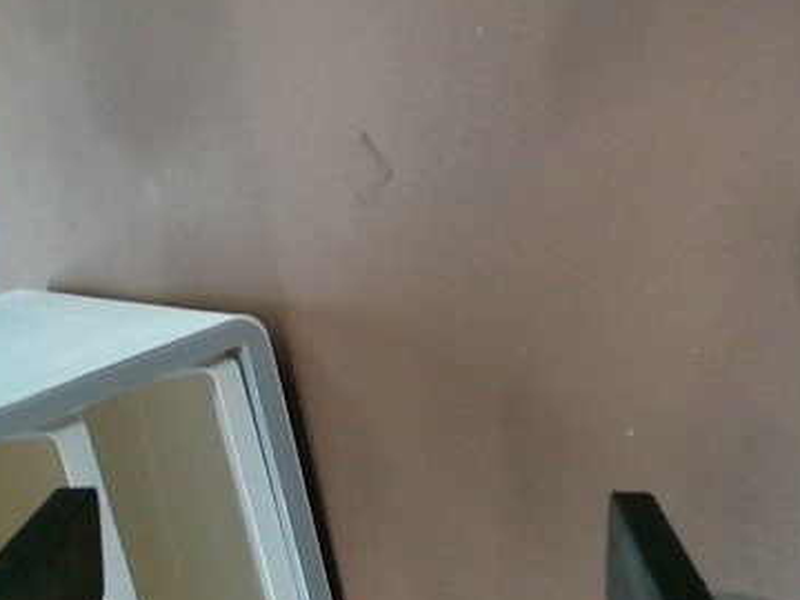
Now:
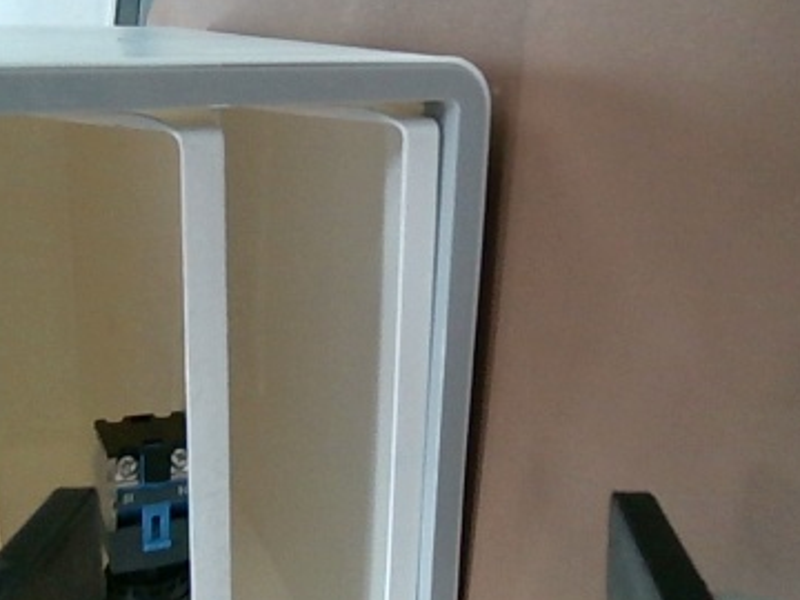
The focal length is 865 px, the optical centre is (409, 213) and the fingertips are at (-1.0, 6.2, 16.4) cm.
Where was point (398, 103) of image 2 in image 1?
[206, 357]
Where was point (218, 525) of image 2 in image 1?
out of view
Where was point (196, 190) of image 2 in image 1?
[75, 465]
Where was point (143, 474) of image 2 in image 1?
out of view
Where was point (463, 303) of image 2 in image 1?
[291, 477]
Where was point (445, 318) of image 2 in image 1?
[281, 491]
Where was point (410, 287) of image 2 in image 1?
[250, 477]
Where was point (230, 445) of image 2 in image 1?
out of view
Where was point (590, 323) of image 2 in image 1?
[372, 469]
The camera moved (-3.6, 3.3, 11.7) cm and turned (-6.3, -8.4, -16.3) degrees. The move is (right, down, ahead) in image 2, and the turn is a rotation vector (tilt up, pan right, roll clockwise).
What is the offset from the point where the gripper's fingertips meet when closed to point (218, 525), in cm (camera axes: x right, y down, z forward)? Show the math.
In image 1: out of view, so can't triangulate
Depth by eye ≈ 25.9 cm
Right of the camera = (x - centre x) × depth / focal length = (218 - 409) × 25.9 / 865 = -5.7 cm
Down from the camera = (y - centre y) × depth / focal length = (525 - 213) × 25.9 / 865 = 9.3 cm
Offset = (right, down, depth) - fingertips = (-5.7, 9.3, 25.9) - (-1.0, 6.2, 16.4) = (-4.7, 3.1, 9.5) cm
Between the fingers? no
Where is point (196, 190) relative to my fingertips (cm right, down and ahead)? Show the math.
In image 1: (75, 465)
Lens distortion: small
Without the rotation = (75, 465) rotated by (6.3, 8.4, 16.3) degrees = (178, 278)
Parallax in y = 278 - 190 = 88 px
Pixels from centre = 278 - 213 = 65 px
Depth = (focal length × move down - pixels from centre × move ahead) / parallax = (865 × 3.3 - 65 × 11.7) / 88 = (2854.5 - 760.5) / 88 = 2094 / 88 = 23.8 cm
Right of the camera = (x - centre x) × depth / focal length = (196 - 409) × 23.8 / 865 = -5.9 cm
Down from the camera = (y - centre y) × depth / focal length = (190 - 213) × 23.8 / 865 = -0.6 cm
Offset = (right, down, depth) - fingertips = (-5.9, -0.6, 23.8) - (-1.0, 6.2, 16.4) = (-4.9, -6.8, 7.4) cm
Between the fingers? no
